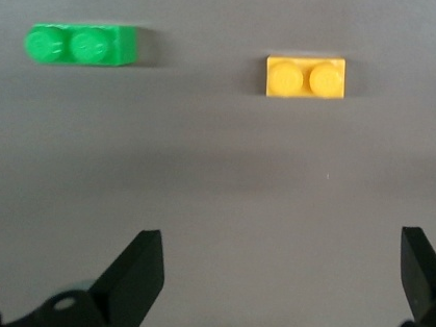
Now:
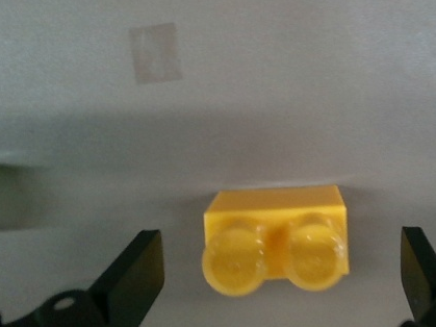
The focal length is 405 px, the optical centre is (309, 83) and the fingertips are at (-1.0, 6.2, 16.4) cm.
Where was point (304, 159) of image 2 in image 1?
[323, 39]
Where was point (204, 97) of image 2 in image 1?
out of view
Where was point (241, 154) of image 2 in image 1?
[285, 33]
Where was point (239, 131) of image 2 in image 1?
[285, 20]
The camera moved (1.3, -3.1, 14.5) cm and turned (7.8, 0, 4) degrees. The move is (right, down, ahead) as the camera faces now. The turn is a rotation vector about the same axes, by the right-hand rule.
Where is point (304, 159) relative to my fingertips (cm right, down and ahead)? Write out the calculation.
Same point in image 1: (323, 39)
Lens distortion: small
With the camera's turn undone = (323, 39) rotated by (-7.8, 0, -4) degrees = (322, 93)
Parallax in y = 93 − 159 = -66 px
Pixels from centre = 93 − 83 = 10 px
Depth = (focal length × move down − pixels from centre × move ahead) ÷ parallax = (405 × (-3.1) − 10 × 14.5) ÷ (-66) = (-1255.5 − 145) ÷ (-66) = -1400.5 ÷ (-66) = 21.2 cm
Right of the camera = (x − centre x) × depth ÷ focal length = (304 − 309) × 21.2 ÷ 405 = -0.3 cm
Down from the camera = (y − centre y) × depth ÷ focal length = (159 − 83) × 21.2 ÷ 405 = 4.0 cm
From the fingertips = (right, down, depth) − fingertips = (-0.3, 4.0, 21.2) − (-1.0, 6.2, 16.4) = (0.7, -2.2, 4.8) cm
If I closed now, would that point be between the fingertips? no
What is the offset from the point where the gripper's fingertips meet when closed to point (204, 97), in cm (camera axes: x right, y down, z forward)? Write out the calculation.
Same point in image 1: out of view, so can't triangulate
Estimated depth ≈ 20.8 cm
Right of the camera = (x − centre x) × depth ÷ focal length = (204 − 309) × 20.8 ÷ 405 = -5.4 cm
Down from the camera = (y − centre y) × depth ÷ focal length = (97 − 83) × 20.8 ÷ 405 = 0.7 cm
From the fingertips = (right, down, depth) − fingertips = (-5.4, 0.7, 20.8) − (-1.0, 6.2, 16.4) = (-4.4, -5.5, 4.4) cm
If I closed now, would that point be between the fingertips? no
